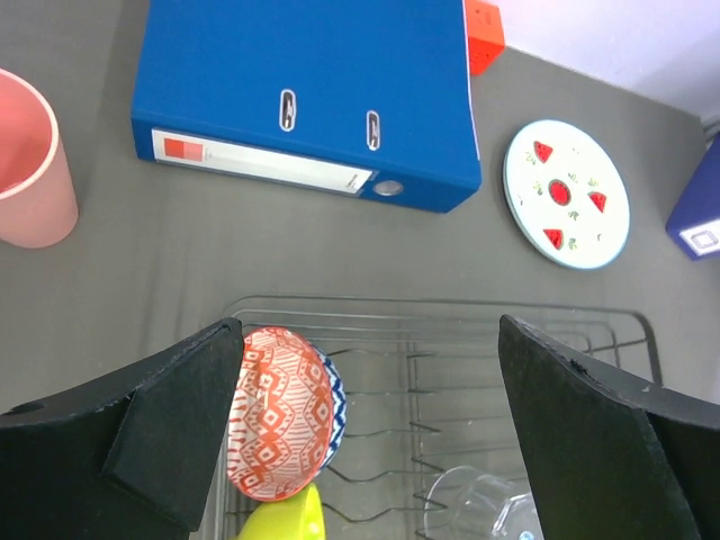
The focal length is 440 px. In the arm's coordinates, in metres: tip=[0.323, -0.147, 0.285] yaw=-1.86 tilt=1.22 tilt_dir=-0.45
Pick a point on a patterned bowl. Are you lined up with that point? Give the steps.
Patterned bowl: at (281, 413)
Going straight down, the gripper lands at: (275, 371)
Gap right in the picture ≈ 0.005 m
Gap up in the picture ≈ -0.028 m
Picture right, in the arm's axes = (cos(yaw), sin(yaw)) = (cos(-1.86), sin(-1.86)) = (-0.285, -0.958)
Picture up, in the arm's axes = (-sin(yaw), cos(yaw)) = (0.958, -0.285)
Move = gap right * picture right + gap up * picture up = 0.005 * (-0.285, -0.958) + (-0.028) * (0.958, -0.285) = (-0.028, 0.003) m
Goal = tip + move = (0.323, -0.147) + (-0.028, 0.003) = (0.295, -0.144) m
Length of the move = sqrt((-0.028)^2 + 0.003^2) = 0.028 m
Lined up (within 0.02 m)? 0.028 >= 0.02, so no
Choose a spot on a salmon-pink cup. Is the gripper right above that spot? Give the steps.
Salmon-pink cup: at (38, 205)
Going straight down, the gripper lands at: (275, 371)
Gap right in the picture ≈ -0.153 m
Gap up in the picture ≈ 0.094 m
Picture right, in the arm's axes = (cos(yaw), sin(yaw)) = (cos(-1.86), sin(-1.86)) = (-0.285, -0.958)
Picture up, in the arm's axes = (-sin(yaw), cos(yaw)) = (0.958, -0.285)
Move = gap right * picture right + gap up * picture up = -0.153 * (-0.285, -0.958) + 0.094 * (0.958, -0.285) = (0.134, 0.120) m
Goal = tip + move = (0.323, -0.147) + (0.134, 0.120) = (0.457, -0.027) m
Length of the move = sqrt(0.134^2 + 0.120^2) = 0.180 m
Lined up (within 0.02 m)? 0.180 >= 0.02, so no
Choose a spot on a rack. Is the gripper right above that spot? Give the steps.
Rack: at (416, 360)
Going straight down, the gripper lands at: (275, 371)
Gap right in the picture ≈ 0.162 m
Gap up in the picture ≈ 0.025 m
Picture right, in the arm's axes = (cos(yaw), sin(yaw)) = (cos(-1.86), sin(-1.86)) = (-0.285, -0.958)
Picture up, in the arm's axes = (-sin(yaw), cos(yaw)) = (0.958, -0.285)
Move = gap right * picture right + gap up * picture up = 0.162 * (-0.285, -0.958) + 0.025 * (0.958, -0.285) = (-0.022, -0.162) m
Goal = tip + move = (0.323, -0.147) + (-0.022, -0.162) = (0.301, -0.309) m
Length of the move = sqrt((-0.022)^2 + (-0.162)^2) = 0.163 m
Lined up (within 0.02 m)? 0.163 >= 0.02, so no
